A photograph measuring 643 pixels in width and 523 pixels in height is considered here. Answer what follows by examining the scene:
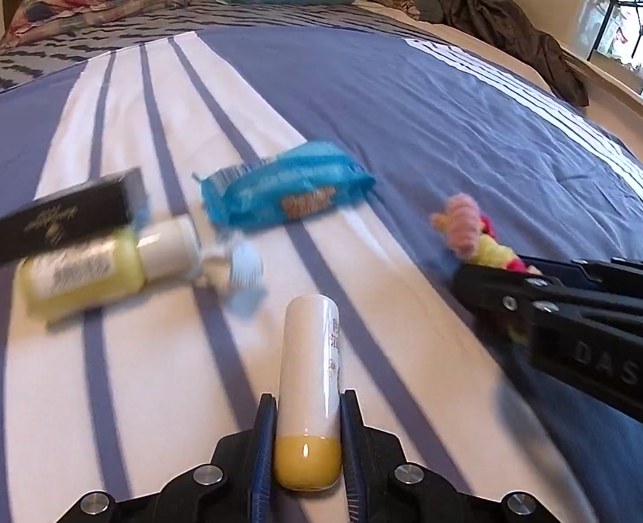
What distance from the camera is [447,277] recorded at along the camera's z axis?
0.578 ft

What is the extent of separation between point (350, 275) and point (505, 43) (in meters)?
1.224

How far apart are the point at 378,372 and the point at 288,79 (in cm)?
34.0

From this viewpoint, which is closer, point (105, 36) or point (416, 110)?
point (416, 110)

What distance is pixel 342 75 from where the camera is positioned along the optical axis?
403 millimetres

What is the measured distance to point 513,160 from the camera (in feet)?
0.997

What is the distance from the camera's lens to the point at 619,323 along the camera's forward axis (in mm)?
71

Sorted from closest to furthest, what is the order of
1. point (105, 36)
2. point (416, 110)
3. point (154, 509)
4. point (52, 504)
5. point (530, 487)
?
1. point (154, 509)
2. point (52, 504)
3. point (530, 487)
4. point (416, 110)
5. point (105, 36)

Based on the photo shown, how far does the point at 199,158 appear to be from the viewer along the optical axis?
0.769 feet

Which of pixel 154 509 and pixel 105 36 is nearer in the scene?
pixel 154 509

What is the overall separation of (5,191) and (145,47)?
1.450 ft

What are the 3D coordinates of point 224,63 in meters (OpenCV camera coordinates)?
(-0.117, -0.250, 0.408)

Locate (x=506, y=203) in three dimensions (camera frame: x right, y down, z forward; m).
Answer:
(0.128, -0.043, 0.235)

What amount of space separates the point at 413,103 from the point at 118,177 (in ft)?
1.054

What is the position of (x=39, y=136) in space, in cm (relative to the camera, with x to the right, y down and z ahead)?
(-26.5, -13.1, 26.8)

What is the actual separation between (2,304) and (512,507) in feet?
0.712

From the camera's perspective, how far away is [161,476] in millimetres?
98

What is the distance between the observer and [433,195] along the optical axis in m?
0.228

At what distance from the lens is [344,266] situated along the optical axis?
6.85 inches

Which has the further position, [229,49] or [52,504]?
[229,49]

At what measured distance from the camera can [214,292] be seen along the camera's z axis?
0.513 feet

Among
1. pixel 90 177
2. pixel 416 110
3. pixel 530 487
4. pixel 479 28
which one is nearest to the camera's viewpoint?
pixel 530 487

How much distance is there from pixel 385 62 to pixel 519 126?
0.709 ft
